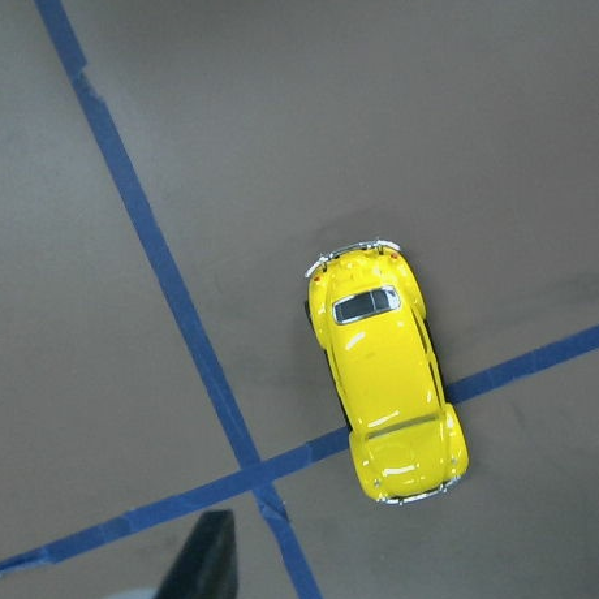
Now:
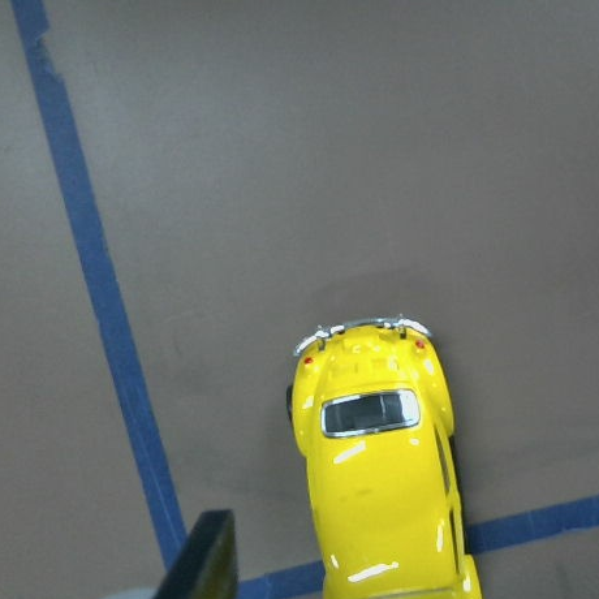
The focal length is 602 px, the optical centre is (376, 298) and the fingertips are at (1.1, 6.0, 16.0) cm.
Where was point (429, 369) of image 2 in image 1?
[402, 272]
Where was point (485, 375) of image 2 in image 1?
[443, 275]
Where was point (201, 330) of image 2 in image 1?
[234, 272]
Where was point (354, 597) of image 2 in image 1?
[372, 434]
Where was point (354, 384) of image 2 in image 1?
[352, 288]
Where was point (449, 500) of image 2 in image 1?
[428, 357]
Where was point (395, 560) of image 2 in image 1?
[396, 404]
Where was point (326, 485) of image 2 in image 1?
[342, 358]
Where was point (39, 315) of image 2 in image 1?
[112, 279]
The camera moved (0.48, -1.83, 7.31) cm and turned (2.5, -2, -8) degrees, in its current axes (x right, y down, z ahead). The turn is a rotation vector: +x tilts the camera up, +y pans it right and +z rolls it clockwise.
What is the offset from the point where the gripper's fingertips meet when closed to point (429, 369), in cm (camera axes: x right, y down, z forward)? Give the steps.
Same point in image 1: (402, 272)
Lens distortion: small
Without the rotation = (402, 272) rotated by (-2.5, 2, 8) degrees = (425, 304)
Shift in y = 304 - 369 = -65 px
Pixels from centre = 304 - 298 = 6 px
Depth = (focal length × move down - pixels from centre × move ahead) / shift = (602 × (-1.83) - 6 × 7.31) / (-65) = (-1101.66 - 43.86) / (-65) = -1145.52 / (-65) = 17.6 cm
Right of the camera = (x - centre x) × depth / focal length = (429 - 376) × 17.6 / 602 = 1.5 cm
Down from the camera = (y - centre y) × depth / focal length = (369 - 298) × 17.6 / 602 = 2.1 cm
Offset = (right, down, depth) - fingertips = (1.5, 2.1, 17.6) - (1.1, 6.0, 16.0) = (0.4, -3.9, 1.6) cm
Between the fingers? no
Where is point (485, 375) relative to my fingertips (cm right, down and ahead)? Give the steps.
Same point in image 1: (443, 275)
Lens distortion: small
Without the rotation = (443, 275) rotated by (-2.5, 2, 8) degrees = (465, 312)
Shift in y = 312 - 375 = -63 px
Pixels from centre = 312 - 298 = 14 px
Depth = (focal length × move down - pixels from centre × move ahead) / shift = (602 × (-1.83) - 14 × 7.31) / (-63) = (-1101.66 - 102.34) / (-63) = -1204 / (-63) = 19.1 cm
Right of the camera = (x - centre x) × depth / focal length = (485 - 376) × 19.1 / 602 = 3.5 cm
Down from the camera = (y - centre y) × depth / focal length = (375 - 298) × 19.1 / 602 = 2.4 cm
Offset = (right, down, depth) - fingertips = (3.5, 2.4, 19.1) - (1.1, 6.0, 16.0) = (2.4, -3.6, 3.1) cm
Between the fingers? no
